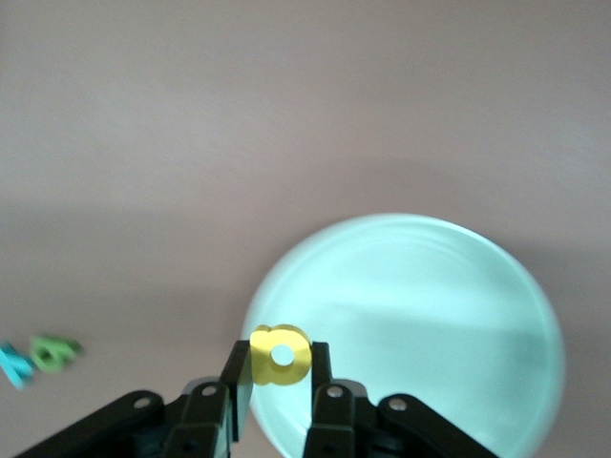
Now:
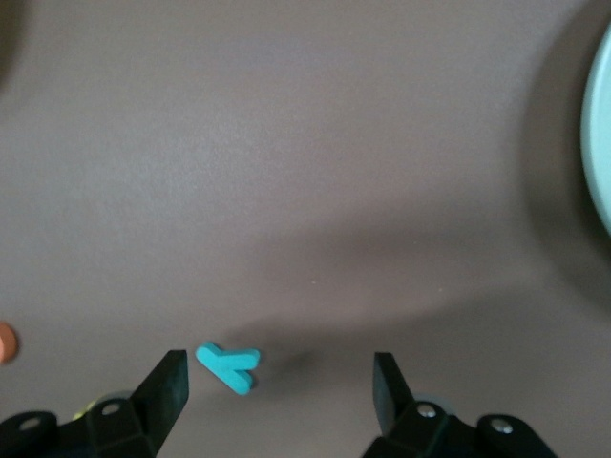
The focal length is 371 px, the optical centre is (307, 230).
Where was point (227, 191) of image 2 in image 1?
[45, 254]
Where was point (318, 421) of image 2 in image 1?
[60, 421]
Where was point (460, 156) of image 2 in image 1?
[199, 292]
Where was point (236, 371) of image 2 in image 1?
[14, 370]
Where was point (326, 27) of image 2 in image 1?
[139, 174]
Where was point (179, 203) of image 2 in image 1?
[12, 249]
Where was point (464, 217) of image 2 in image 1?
[190, 332]
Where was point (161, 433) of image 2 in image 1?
on the gripper
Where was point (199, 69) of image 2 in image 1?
[49, 168]
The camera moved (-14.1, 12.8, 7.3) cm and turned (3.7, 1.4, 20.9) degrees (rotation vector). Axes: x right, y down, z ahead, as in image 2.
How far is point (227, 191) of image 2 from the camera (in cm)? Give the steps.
Same point in image 1: (45, 254)
Lens distortion: small
With the camera's turn undone = (45, 254) rotated by (-3.7, -1.4, -20.9) degrees = (59, 375)
Disparity in y = 375 - 191 = 184 px
Pixels from centre = 375 - 230 = 145 px
Depth = (focal length × move down - pixels from centre × move ahead) / disparity = (371 × 12.8 - 145 × 7.3) / 184 = (4748.8 - 1058.5) / 184 = 3690.3 / 184 = 20.1 cm
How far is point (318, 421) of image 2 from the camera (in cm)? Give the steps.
Same point in image 1: (60, 421)
Lens distortion: small
With the camera's turn undone = (60, 421) rotated by (-3.7, -1.4, -20.9) degrees = (130, 538)
Disparity in x = 130 - 318 = -188 px
Pixels from centre = 130 - 307 = -177 px
Depth = (focal length × move right - pixels from centre × move ahead) / disparity = (371 × (-14.1) - (-177) × 7.3) / (-188) = (-5231.1 - (-1292.1)) / (-188) = -3939 / (-188) = 21.0 cm
